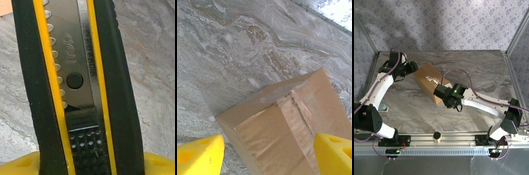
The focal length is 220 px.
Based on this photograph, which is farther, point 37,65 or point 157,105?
point 157,105

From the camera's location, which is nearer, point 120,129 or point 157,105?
point 120,129

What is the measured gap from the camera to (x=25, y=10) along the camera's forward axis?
6.7 cm

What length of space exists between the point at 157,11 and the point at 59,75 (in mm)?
208

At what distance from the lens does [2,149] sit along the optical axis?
0.239 metres

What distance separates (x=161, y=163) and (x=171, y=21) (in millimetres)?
211

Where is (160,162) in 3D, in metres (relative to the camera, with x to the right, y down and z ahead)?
(0.026, 0.027, 0.080)

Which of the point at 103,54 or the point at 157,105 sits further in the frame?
the point at 157,105

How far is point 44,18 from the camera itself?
69 mm

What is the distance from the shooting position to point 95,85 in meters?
0.076

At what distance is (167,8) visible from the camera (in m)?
0.247

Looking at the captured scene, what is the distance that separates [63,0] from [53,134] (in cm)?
4.4

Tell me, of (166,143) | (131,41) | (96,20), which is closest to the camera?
(96,20)

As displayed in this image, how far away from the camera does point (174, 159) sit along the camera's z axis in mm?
276

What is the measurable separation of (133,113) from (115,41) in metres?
0.024

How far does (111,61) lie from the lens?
70 mm

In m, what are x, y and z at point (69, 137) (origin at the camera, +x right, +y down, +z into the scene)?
(-0.006, 0.017, 0.076)

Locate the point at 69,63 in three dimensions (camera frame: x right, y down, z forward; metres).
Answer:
(-0.006, -0.008, 0.075)

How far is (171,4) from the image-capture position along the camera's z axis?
24.7cm

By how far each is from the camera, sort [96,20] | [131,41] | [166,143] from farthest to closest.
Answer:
[166,143] → [131,41] → [96,20]

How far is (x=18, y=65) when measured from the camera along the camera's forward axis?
22.9cm

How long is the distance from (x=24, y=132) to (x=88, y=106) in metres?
0.181
